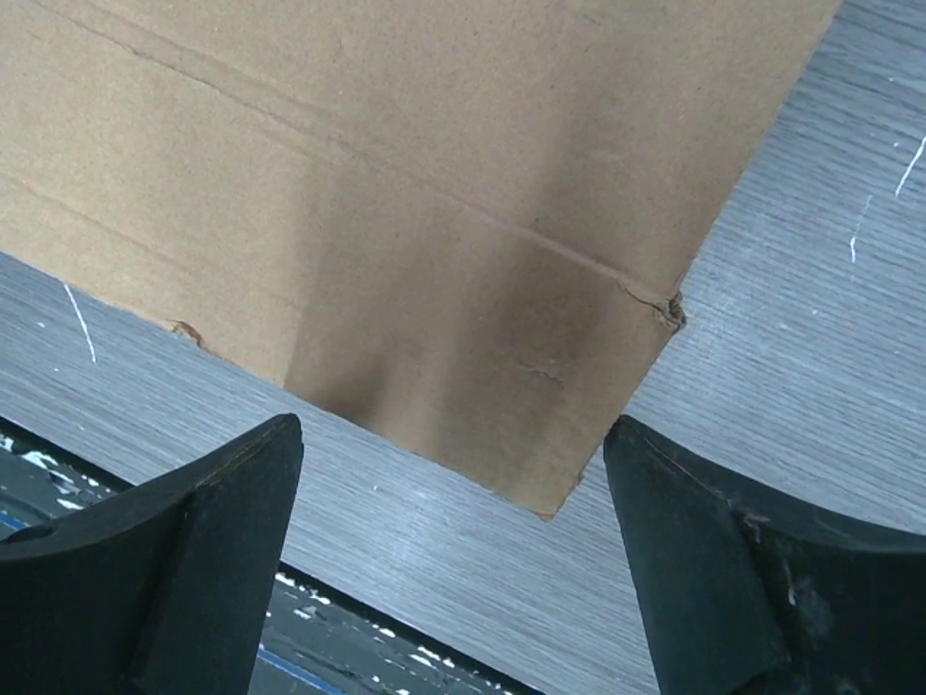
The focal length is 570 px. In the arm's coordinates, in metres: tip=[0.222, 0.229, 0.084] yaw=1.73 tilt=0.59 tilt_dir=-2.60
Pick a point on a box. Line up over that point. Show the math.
Box: pixel (407, 203)
Spot straight below the gripper: (446, 422)
Offset right in the image ~ -0.004 m
Offset up in the image ~ 0.057 m
Image right, in the arm's axes = (cos(yaw), sin(yaw)) = (cos(1.73), sin(1.73)) = (-0.159, 0.987)
Image up, in the arm's axes = (-sin(yaw), cos(yaw)) = (-0.987, -0.159)
Move = offset right * image right + offset up * image up = -0.004 * (-0.159, 0.987) + 0.057 * (-0.987, -0.159) = (-0.056, -0.013) m
Goal = tip + move = (0.222, 0.229) + (-0.056, -0.013) = (0.166, 0.216) m
Length of the move = sqrt((-0.056)**2 + (-0.013)**2) = 0.057 m
Lined up before the move (within 0.02 m)? 0.057 >= 0.02, so no
